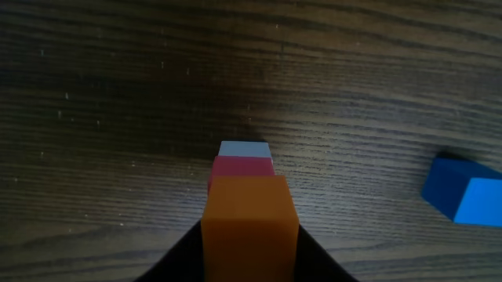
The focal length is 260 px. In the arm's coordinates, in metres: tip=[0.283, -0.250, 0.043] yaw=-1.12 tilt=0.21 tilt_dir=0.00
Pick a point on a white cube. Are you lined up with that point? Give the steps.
White cube: at (244, 149)
Going straight down, the gripper lands at: (246, 235)
Gap right in the image ≈ 0.000 m
Gap up in the image ≈ 0.022 m
Image right, in the arm's axes = (cos(yaw), sin(yaw)) = (cos(-1.12), sin(-1.12)) = (0.436, -0.900)
Image up, in the arm's axes = (-sin(yaw), cos(yaw)) = (0.900, 0.436)
Move = gap right · image right + gap up · image up = 0.000 · (0.436, -0.900) + 0.022 · (0.900, 0.436) = (0.020, 0.010) m
New position = tip + move = (0.283, -0.250) + (0.020, 0.010) = (0.303, -0.240) m
Distance to move = √(0.020² + 0.010²) = 0.022 m
Lined up (within 0.02 m)? 0.022 ≥ 0.02, so no
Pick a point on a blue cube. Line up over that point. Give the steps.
Blue cube: at (464, 190)
Going straight down, the gripper lands at: (246, 235)
Gap right in the image ≈ 0.108 m
Gap up in the image ≈ 0.003 m
Image right, in the arm's axes = (cos(yaw), sin(yaw)) = (cos(-1.12), sin(-1.12)) = (0.436, -0.900)
Image up, in the arm's axes = (-sin(yaw), cos(yaw)) = (0.900, 0.436)
Move = gap right · image right + gap up · image up = 0.108 · (0.436, -0.900) + 0.003 · (0.900, 0.436) = (0.050, -0.096) m
New position = tip + move = (0.283, -0.250) + (0.050, -0.096) = (0.333, -0.346) m
Distance to move = √(0.050² + (-0.096)²) = 0.108 m
Lined up before moving (within 0.02 m)? 0.108 ≥ 0.02, so no
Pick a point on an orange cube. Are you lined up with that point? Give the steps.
Orange cube: at (250, 227)
Going straight down, the gripper lands at: (246, 235)
Gap right in the image ≈ 0.000 m
Gap up in the image ≈ 0.019 m
Image right, in the arm's axes = (cos(yaw), sin(yaw)) = (cos(-1.12), sin(-1.12)) = (0.436, -0.900)
Image up, in the arm's axes = (-sin(yaw), cos(yaw)) = (0.900, 0.436)
Move = gap right · image right + gap up · image up = 0.000 · (0.436, -0.900) + 0.019 · (0.900, 0.436) = (0.017, 0.008) m
New position = tip + move = (0.283, -0.250) + (0.017, 0.008) = (0.300, -0.242) m
Distance to move = √(0.017² + 0.008²) = 0.019 m
Lined up (within 0.02 m)? 0.019 < 0.02, so yes
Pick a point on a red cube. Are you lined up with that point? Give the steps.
Red cube: at (244, 166)
Going straight down, the gripper lands at: (246, 235)
Gap right in the image ≈ 0.000 m
Gap up in the image ≈ 0.022 m
Image right, in the arm's axes = (cos(yaw), sin(yaw)) = (cos(-1.12), sin(-1.12)) = (0.436, -0.900)
Image up, in the arm's axes = (-sin(yaw), cos(yaw)) = (0.900, 0.436)
Move = gap right · image right + gap up · image up = 0.000 · (0.436, -0.900) + 0.022 · (0.900, 0.436) = (0.020, 0.010) m
New position = tip + move = (0.283, -0.250) + (0.020, 0.010) = (0.303, -0.240) m
Distance to move = √(0.020² + 0.010²) = 0.022 m
Lined up (within 0.02 m)? 0.022 ≥ 0.02, so no
